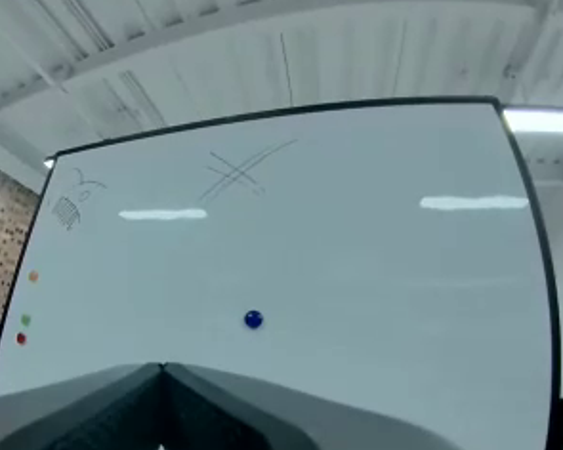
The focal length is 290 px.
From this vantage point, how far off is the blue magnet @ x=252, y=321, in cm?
47.9 cm

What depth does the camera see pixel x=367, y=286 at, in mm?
490 mm

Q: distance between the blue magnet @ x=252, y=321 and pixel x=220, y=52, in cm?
175.8 cm

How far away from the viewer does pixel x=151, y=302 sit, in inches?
19.6 in

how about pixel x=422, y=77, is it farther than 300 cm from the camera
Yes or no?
No

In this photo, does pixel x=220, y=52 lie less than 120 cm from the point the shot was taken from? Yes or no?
No

